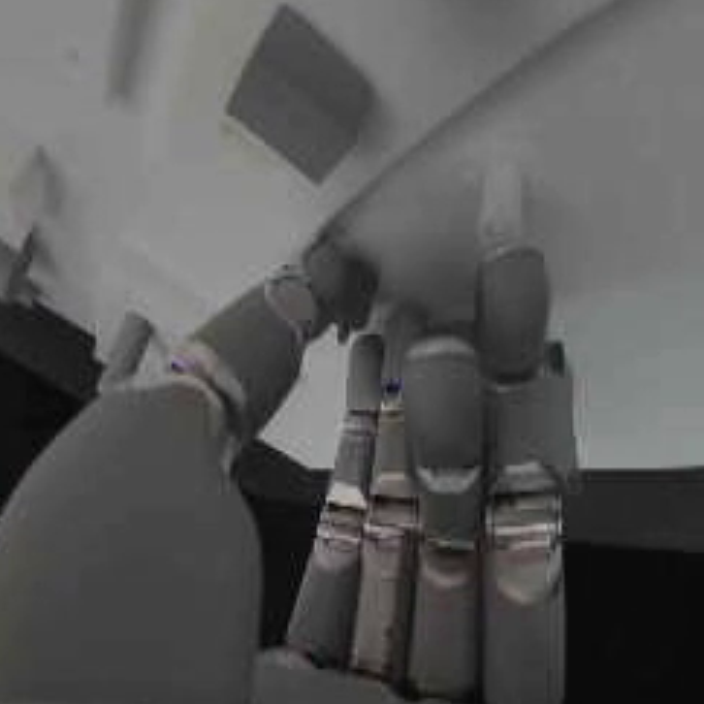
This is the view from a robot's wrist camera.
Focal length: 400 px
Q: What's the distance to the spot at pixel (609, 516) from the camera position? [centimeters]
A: Roughly 20.8 cm.
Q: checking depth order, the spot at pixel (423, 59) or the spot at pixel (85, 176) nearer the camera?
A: The spot at pixel (423, 59) sits closer.
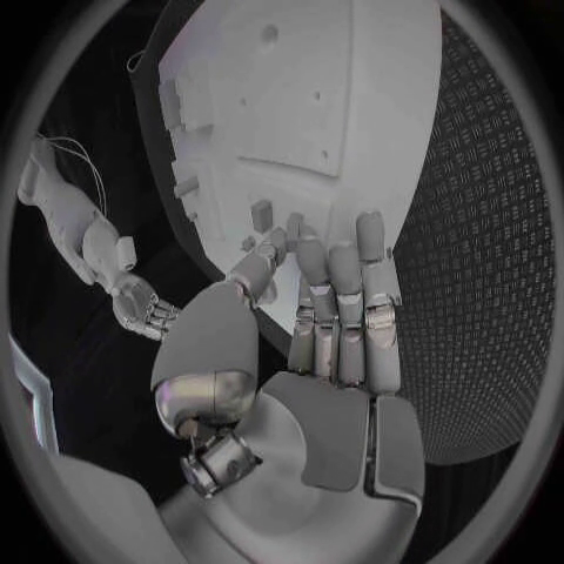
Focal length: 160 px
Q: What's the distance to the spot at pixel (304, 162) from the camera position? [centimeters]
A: Roughly 10.3 cm.
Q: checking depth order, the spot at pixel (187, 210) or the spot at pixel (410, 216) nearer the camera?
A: The spot at pixel (410, 216) sits closer.
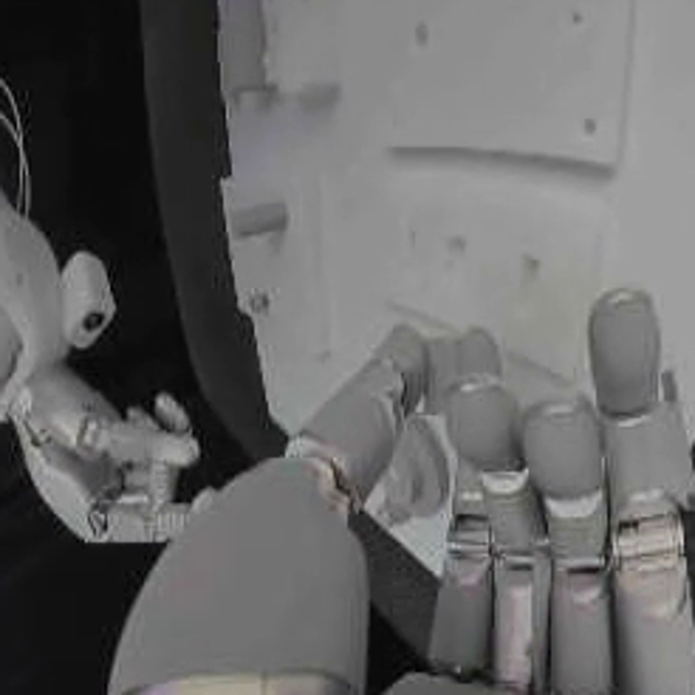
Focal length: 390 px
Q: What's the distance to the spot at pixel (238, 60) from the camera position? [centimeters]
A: Roughly 23.6 cm.
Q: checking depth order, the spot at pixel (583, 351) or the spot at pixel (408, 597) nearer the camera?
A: The spot at pixel (583, 351) sits closer.
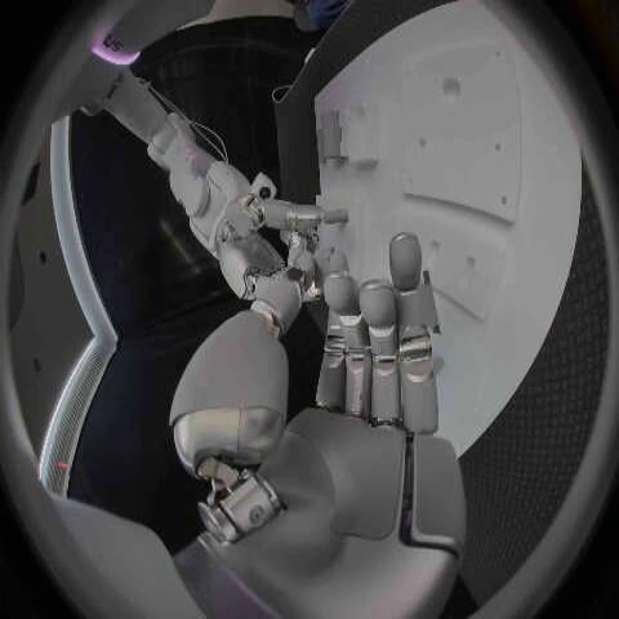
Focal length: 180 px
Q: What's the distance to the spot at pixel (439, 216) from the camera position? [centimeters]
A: Roughly 12.3 cm.
